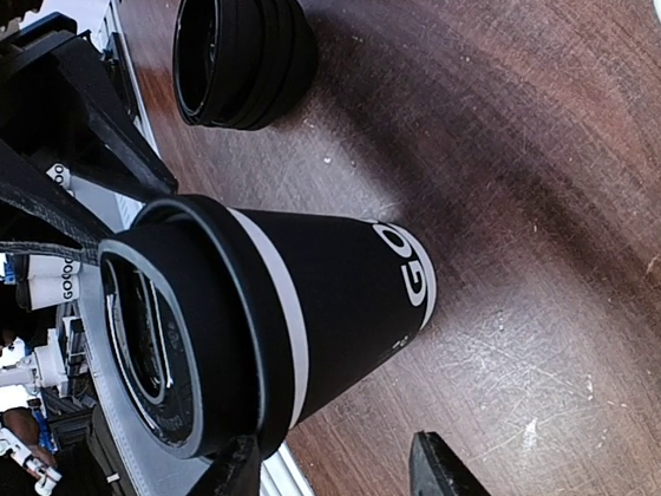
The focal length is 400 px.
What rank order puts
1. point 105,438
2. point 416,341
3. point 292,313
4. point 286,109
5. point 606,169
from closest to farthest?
1. point 292,313
2. point 606,169
3. point 416,341
4. point 286,109
5. point 105,438

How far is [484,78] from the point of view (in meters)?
0.151

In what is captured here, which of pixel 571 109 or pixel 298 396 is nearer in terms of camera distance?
pixel 298 396

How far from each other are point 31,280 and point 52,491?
55.8cm

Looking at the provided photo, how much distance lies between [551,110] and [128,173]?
17.5 cm

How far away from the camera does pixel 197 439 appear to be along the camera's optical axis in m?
0.089

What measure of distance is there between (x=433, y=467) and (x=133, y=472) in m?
0.709

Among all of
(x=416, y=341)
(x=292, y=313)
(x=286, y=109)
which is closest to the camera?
(x=292, y=313)

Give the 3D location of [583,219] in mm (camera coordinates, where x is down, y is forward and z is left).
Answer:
(-11, 130, -96)

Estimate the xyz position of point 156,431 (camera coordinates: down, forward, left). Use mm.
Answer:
(58, 109, 55)

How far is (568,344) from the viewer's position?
137mm

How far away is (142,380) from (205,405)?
1.61 inches

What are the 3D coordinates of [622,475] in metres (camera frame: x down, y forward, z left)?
(0.095, 0.117, -0.122)

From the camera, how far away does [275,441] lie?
3.75 inches

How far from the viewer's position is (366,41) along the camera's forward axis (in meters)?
0.190

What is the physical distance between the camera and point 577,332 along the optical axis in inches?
5.27

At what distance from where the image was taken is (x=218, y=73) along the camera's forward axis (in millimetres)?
169

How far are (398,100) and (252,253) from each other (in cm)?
12.3

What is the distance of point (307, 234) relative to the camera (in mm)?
121

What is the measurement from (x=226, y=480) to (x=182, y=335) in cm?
3.4

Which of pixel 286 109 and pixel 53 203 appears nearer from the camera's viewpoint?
pixel 53 203

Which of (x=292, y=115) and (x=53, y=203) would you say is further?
(x=292, y=115)

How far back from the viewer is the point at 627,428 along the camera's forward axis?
118 millimetres
